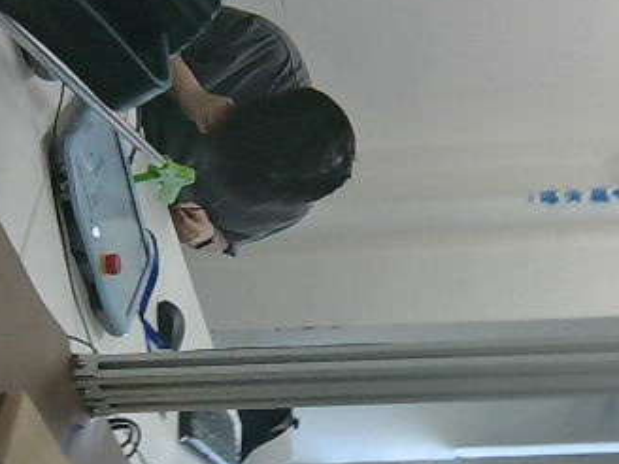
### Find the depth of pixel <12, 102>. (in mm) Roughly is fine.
982 mm

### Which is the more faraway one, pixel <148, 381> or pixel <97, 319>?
Pixel <97, 319>

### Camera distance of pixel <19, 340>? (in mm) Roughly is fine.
708 mm

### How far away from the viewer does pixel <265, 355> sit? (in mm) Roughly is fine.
795 mm

